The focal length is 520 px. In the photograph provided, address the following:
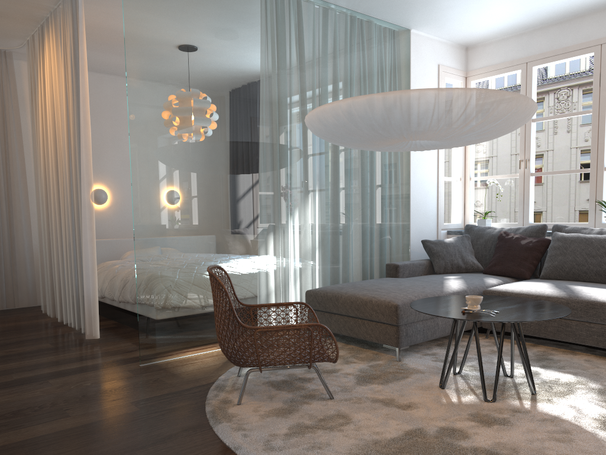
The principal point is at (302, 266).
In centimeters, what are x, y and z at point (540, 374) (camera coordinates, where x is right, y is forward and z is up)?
(144, 318, -65)

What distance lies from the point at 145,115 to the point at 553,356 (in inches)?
125

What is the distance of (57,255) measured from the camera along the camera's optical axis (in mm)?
4834

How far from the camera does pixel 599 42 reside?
4684 millimetres

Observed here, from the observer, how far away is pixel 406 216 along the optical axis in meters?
5.25

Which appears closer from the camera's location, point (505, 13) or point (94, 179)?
point (505, 13)

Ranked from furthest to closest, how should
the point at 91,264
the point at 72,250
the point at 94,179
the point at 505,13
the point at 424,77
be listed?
the point at 94,179, the point at 424,77, the point at 505,13, the point at 72,250, the point at 91,264

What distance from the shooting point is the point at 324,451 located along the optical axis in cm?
220

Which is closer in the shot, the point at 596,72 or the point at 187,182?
the point at 187,182

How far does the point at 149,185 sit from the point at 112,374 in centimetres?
127

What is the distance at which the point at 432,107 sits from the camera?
2784 mm

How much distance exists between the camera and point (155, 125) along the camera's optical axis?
353cm

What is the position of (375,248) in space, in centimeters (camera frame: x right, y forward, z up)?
(69, 499, 17)

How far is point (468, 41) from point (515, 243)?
2346mm

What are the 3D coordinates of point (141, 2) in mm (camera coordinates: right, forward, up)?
(-1054, 3409, 1723)

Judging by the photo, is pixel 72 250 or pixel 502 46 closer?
pixel 72 250

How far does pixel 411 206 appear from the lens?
528 centimetres

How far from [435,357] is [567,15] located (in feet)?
11.6

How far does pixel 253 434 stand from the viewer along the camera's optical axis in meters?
2.38

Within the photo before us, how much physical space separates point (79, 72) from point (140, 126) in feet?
3.73

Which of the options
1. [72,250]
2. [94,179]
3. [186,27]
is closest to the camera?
[186,27]

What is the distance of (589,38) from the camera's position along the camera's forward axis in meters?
4.76

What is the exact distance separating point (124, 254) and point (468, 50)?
14.8ft
